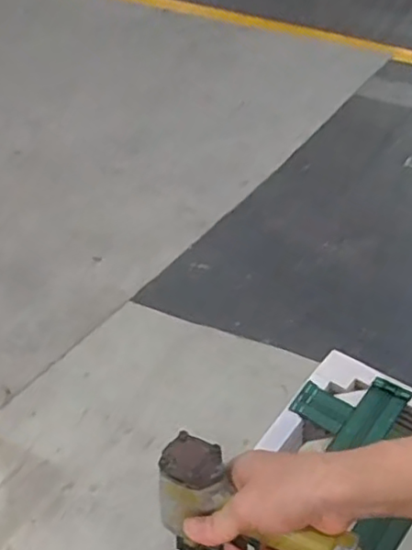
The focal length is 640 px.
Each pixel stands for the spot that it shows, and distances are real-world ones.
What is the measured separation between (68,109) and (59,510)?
1.415 m

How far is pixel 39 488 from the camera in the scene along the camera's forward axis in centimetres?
114.7

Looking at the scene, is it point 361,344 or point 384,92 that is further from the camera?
point 384,92

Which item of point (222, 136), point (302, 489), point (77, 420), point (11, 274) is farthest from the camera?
point (222, 136)

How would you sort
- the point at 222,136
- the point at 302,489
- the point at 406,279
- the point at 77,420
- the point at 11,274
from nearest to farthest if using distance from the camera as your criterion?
the point at 302,489, the point at 77,420, the point at 406,279, the point at 11,274, the point at 222,136

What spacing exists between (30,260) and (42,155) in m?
0.477

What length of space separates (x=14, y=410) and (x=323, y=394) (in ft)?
2.533

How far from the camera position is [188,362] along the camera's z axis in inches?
52.25

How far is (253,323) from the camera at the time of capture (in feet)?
4.559

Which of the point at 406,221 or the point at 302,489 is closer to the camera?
the point at 302,489

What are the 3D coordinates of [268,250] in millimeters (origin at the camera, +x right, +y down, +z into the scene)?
(153, -58, 1560)

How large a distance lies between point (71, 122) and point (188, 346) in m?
1.065

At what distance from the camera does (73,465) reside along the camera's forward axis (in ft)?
3.831

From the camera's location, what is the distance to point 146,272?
1.596 meters

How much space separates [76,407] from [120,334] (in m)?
0.186

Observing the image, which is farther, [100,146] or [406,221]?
[100,146]

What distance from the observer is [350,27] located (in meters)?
2.666

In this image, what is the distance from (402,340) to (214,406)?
425mm

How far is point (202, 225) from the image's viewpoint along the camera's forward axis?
1.792 m

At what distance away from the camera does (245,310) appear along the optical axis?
55.68 inches

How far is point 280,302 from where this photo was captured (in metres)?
1.429

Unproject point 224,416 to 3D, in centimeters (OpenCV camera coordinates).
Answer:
(3.6, 27.9, 123.1)

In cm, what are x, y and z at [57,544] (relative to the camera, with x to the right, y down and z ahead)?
(-25.6, 46.1, 106.3)
